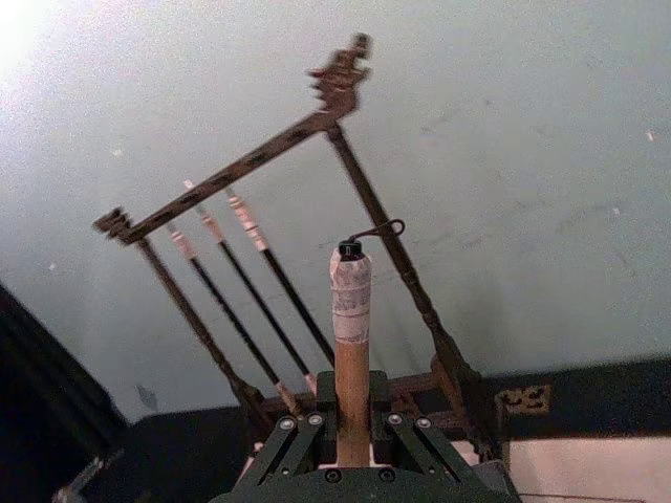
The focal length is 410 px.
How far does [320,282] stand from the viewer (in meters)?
0.52

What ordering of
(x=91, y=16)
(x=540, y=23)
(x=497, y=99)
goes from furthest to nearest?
(x=91, y=16) > (x=497, y=99) > (x=540, y=23)

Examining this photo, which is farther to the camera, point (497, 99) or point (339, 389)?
point (497, 99)

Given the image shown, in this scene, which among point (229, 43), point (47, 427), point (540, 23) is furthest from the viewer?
point (47, 427)

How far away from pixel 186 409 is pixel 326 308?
482mm

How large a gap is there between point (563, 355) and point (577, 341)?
0.02 metres

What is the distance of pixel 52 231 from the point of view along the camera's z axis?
708mm

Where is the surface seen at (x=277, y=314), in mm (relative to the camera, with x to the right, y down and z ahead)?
(-78, 88, 579)

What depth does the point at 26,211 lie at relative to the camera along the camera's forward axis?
0.71 m

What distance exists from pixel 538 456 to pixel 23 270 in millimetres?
940

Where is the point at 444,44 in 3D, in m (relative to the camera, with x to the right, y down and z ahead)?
(0.090, -0.169, 0.334)

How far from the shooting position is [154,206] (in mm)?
573

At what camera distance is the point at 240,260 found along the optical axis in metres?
0.56

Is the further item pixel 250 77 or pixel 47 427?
pixel 47 427

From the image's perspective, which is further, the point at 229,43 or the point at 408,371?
the point at 408,371

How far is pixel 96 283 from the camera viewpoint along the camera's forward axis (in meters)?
0.74

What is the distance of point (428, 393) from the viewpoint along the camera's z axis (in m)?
0.40

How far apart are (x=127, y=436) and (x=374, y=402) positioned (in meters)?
0.93

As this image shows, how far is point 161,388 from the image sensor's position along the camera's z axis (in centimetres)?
83.2

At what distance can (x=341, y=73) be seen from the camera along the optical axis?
270 mm

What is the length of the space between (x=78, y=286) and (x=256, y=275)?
1.410ft

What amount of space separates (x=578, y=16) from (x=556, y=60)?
0.03m

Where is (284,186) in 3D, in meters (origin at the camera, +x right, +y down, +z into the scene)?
(-0.055, -0.074, 0.466)
